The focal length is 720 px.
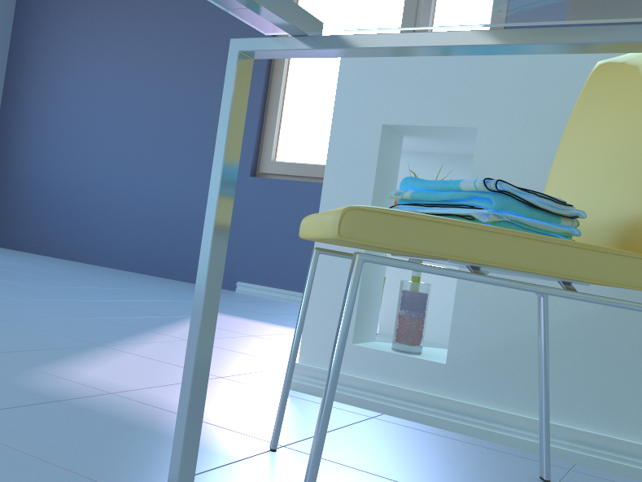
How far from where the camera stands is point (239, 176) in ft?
14.7

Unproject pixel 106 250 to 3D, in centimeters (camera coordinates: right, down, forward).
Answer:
(-149, 6, 496)

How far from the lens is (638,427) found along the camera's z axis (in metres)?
1.32

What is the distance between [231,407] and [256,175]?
3.19 m

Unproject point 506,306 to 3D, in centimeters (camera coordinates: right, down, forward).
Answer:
(37, 13, 145)

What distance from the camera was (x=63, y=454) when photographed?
979mm

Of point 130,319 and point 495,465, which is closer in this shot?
point 495,465

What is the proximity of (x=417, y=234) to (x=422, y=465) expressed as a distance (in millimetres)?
550

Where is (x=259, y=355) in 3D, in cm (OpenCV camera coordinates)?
(-18, 33, 208)

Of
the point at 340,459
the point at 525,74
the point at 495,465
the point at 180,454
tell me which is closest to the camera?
the point at 180,454

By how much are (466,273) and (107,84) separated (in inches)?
187

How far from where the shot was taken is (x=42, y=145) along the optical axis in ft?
17.6

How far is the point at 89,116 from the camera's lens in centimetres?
515

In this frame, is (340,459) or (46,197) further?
(46,197)

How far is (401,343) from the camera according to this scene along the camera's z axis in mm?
1557

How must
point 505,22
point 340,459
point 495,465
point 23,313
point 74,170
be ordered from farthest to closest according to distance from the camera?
point 74,170, point 23,313, point 495,465, point 340,459, point 505,22

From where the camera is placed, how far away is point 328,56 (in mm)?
795

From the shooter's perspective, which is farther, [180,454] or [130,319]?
[130,319]

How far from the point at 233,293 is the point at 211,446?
3.15m

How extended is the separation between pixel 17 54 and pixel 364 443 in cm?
528

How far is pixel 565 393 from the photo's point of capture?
138cm

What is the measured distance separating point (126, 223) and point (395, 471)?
4060 mm

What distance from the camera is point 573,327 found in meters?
1.39
